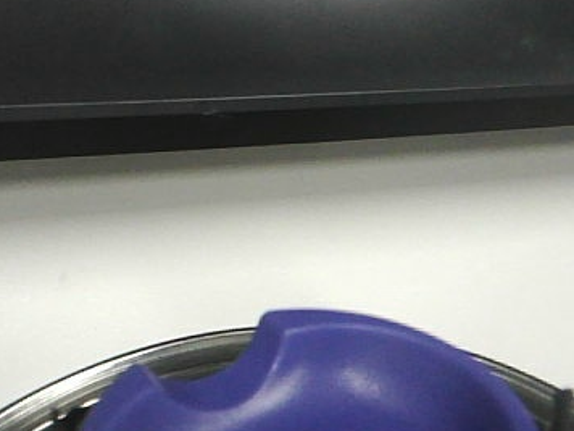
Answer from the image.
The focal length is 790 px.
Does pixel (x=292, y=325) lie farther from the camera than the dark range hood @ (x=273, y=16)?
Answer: No
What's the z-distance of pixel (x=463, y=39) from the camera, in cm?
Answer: Looks like 39.6 cm.
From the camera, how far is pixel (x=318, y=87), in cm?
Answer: Around 36.4 cm.
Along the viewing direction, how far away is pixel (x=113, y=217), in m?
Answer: About 0.402 m.
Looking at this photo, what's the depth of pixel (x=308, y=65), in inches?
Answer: It's roughly 14.4 in from the lens.
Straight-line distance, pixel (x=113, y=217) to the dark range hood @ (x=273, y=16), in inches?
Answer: It's about 5.0 in.
